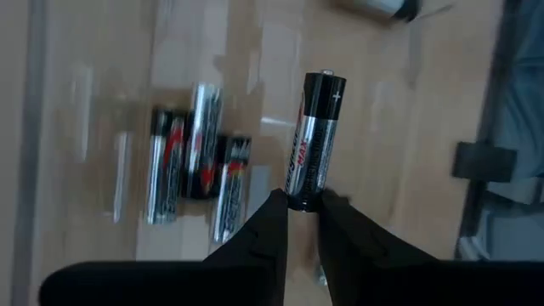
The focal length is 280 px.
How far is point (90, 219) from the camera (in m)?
0.121
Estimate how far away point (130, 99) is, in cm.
12.1
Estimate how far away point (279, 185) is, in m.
0.148
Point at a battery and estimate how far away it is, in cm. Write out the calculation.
Position in the image: (324, 85)
Edge pixels: (299, 209), (327, 69)
Size in the image = √((327 − 299)² + (209 − 69)²) = 143 px
Real size ≈ 4.9 cm
Distance from the camera = focal length × real size / size in the image = 280 × 4.9 / 143 = 9.6 cm
